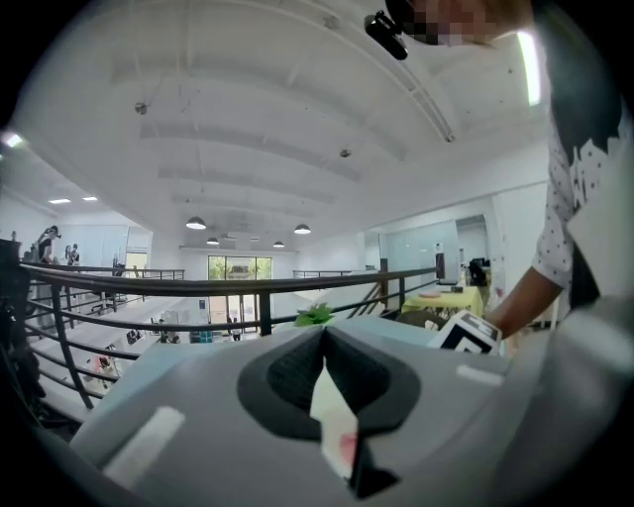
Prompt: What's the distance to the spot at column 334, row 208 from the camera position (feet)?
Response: ~18.6 ft

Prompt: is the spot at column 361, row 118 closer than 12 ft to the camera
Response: yes

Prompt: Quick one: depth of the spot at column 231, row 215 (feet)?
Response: ~18.1 ft

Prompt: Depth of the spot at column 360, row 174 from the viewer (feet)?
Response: ~14.4 ft

